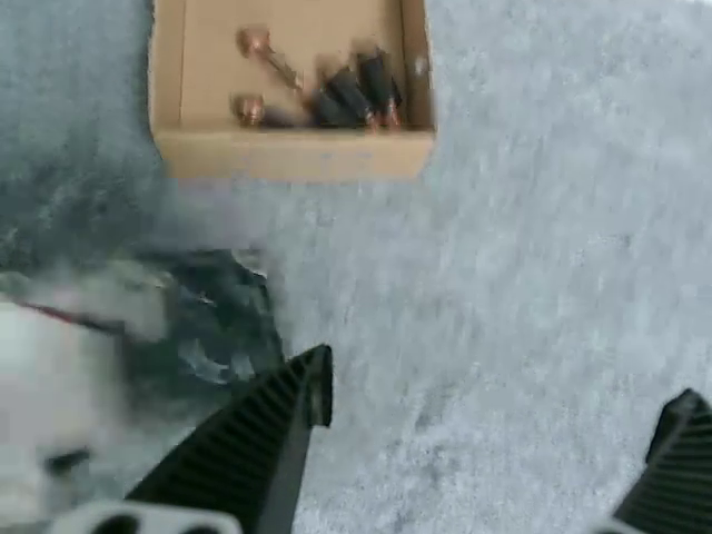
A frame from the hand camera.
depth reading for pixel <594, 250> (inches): 13.0
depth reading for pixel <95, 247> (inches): 11.3
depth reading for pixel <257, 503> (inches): 3.1
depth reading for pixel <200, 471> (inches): 3.3
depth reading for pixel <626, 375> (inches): 12.3
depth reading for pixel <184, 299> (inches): 11.2
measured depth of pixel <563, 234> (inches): 13.0
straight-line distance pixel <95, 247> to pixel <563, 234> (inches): 11.3
